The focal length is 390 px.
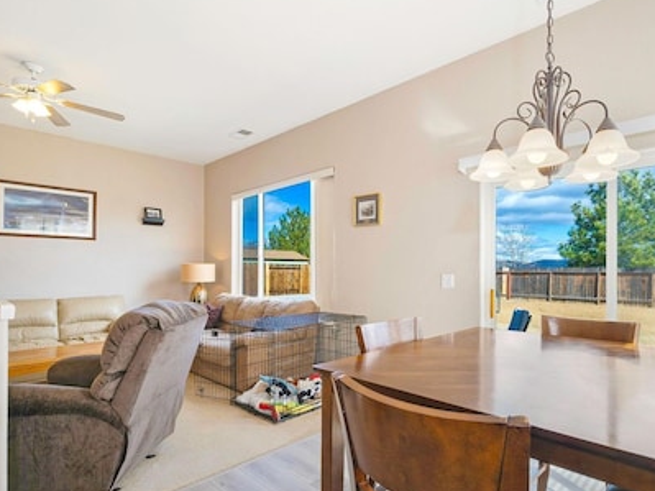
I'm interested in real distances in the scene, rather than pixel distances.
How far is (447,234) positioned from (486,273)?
18.5 inches

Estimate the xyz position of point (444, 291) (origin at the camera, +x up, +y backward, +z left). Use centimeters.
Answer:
(-39, -312, -99)

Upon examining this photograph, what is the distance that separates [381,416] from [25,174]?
19.7 ft

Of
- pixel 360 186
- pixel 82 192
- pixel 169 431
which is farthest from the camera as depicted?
pixel 82 192

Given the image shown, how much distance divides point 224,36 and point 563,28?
7.72ft

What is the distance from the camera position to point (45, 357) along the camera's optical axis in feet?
12.0

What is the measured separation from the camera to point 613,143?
130cm

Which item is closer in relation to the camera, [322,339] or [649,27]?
[649,27]

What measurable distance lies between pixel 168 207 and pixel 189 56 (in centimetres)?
335

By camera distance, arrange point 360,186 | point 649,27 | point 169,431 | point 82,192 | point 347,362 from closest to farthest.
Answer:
point 347,362 → point 649,27 → point 169,431 → point 360,186 → point 82,192

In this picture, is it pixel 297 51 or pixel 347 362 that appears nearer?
pixel 347 362

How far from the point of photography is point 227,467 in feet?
8.01

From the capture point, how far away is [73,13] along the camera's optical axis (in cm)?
301

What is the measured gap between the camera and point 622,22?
221 cm

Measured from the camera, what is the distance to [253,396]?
11.5 feet

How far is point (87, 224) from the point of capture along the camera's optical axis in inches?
227

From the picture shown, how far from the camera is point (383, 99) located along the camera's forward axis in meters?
3.78

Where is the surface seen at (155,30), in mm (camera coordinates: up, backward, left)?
(1464, -3116, 1123)

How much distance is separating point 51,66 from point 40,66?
8cm

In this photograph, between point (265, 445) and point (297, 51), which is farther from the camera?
point (297, 51)

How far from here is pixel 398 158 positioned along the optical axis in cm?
358

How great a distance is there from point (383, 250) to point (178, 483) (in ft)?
7.69

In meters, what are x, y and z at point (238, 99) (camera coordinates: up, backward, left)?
(1.41, -4.21, 0.79)
